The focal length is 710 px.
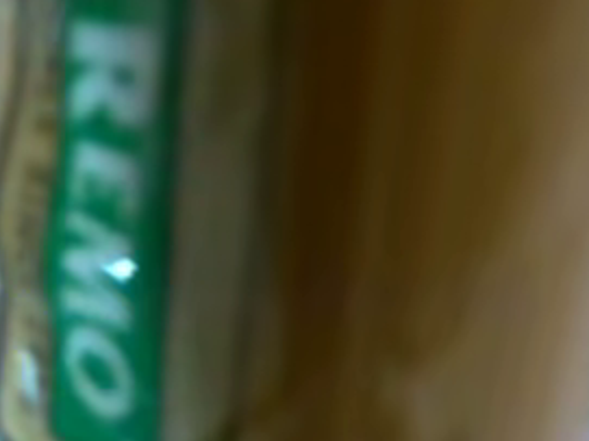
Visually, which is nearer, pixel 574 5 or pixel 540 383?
pixel 574 5

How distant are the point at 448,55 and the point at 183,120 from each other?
0.141 ft

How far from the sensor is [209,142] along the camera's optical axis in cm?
11.8

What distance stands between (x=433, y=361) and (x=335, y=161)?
39mm

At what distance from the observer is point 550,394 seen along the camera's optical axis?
12.6 cm

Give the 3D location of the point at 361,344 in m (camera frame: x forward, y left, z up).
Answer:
(0.122, -0.011, -0.021)

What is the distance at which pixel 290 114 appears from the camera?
11.6 cm

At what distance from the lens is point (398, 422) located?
0.126 meters

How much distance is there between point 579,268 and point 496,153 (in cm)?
2.3

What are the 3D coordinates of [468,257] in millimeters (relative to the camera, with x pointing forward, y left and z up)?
(119, -28, -6)

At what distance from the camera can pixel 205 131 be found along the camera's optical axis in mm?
118

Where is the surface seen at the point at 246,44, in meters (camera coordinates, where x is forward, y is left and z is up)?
(0.114, 0.008, 0.028)

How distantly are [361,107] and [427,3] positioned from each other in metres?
0.018

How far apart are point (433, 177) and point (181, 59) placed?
4.5cm

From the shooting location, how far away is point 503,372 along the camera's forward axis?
126 millimetres

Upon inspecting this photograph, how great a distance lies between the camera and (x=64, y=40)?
0.120 metres

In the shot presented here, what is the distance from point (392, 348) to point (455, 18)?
54mm

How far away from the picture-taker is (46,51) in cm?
12.1

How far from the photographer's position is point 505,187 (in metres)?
0.116
